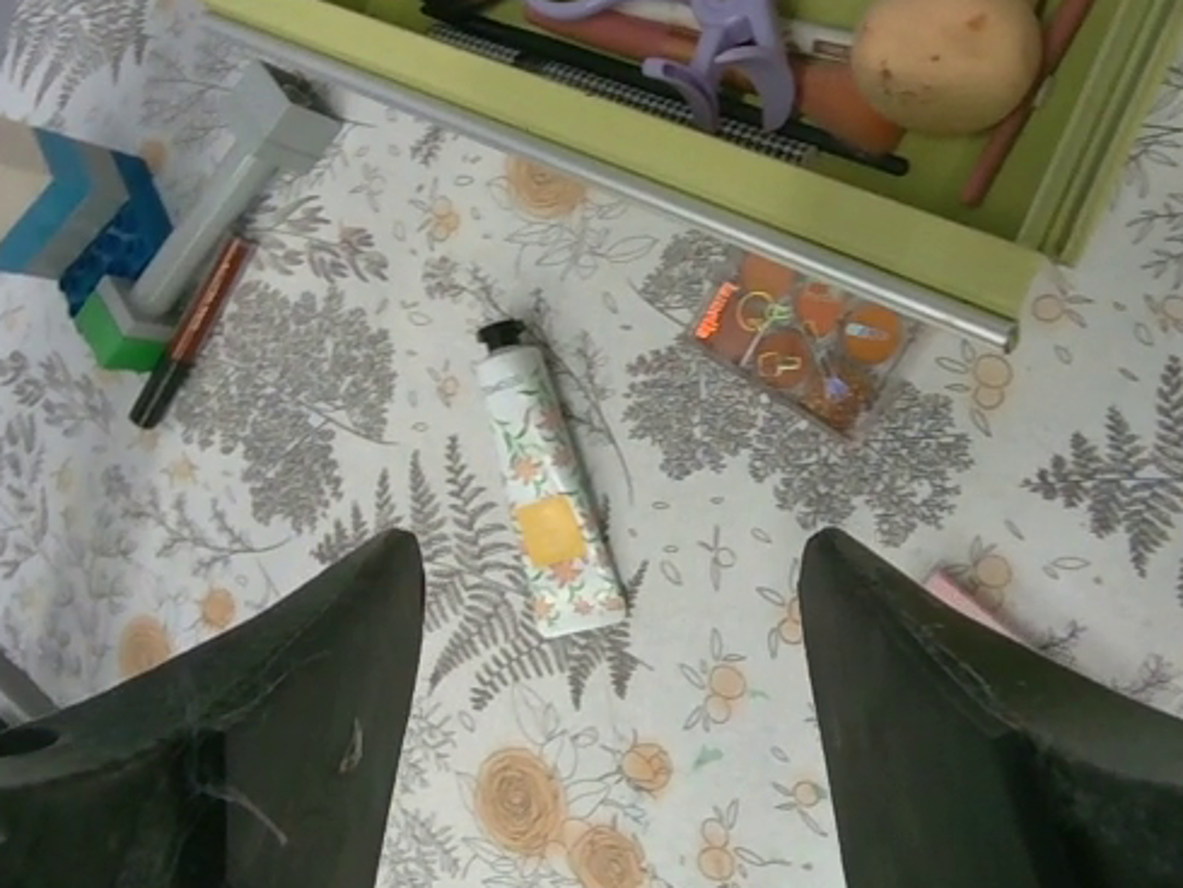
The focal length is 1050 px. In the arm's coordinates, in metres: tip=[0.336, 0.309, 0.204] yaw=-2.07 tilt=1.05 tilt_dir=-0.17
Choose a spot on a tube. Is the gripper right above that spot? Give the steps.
Tube: pixel (573, 582)
Going straight down, the gripper lands at: (930, 529)
Offset right in the picture ≈ -0.125 m
Offset up in the picture ≈ -0.020 m
Picture right, in the arm's axes = (cos(yaw), sin(yaw)) = (cos(-2.07), sin(-2.07)) = (-0.479, -0.878)
Picture up, in the arm's axes = (-sin(yaw), cos(yaw)) = (0.878, -0.479)
Move = offset right * picture right + offset up * picture up = -0.125 * (-0.479, -0.878) + (-0.020) * (0.878, -0.479) = (0.042, 0.119) m
Goal = tip + move = (0.336, 0.309) + (0.042, 0.119) = (0.378, 0.428) m
Distance to move = sqrt(0.042^2 + 0.119^2) = 0.126 m
Lined up (within 0.02 m)? 0.126 >= 0.02, so no
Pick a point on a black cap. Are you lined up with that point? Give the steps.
Black cap: pixel (503, 334)
Going straight down, the gripper lands at: (930, 529)
Offset right in the picture ≈ -0.145 m
Offset up in the picture ≈ 0.069 m
Picture right, in the arm's axes = (cos(yaw), sin(yaw)) = (cos(-2.07), sin(-2.07)) = (-0.479, -0.878)
Picture up, in the arm's axes = (-sin(yaw), cos(yaw)) = (0.878, -0.479)
Move = offset right * picture right + offset up * picture up = -0.145 * (-0.479, -0.878) + 0.069 * (0.878, -0.479) = (0.130, 0.094) m
Goal = tip + move = (0.336, 0.309) + (0.130, 0.094) = (0.466, 0.403) m
Distance to move = sqrt(0.130^2 + 0.094^2) = 0.160 m
Lined up (within 0.02 m)? 0.160 >= 0.02, so no
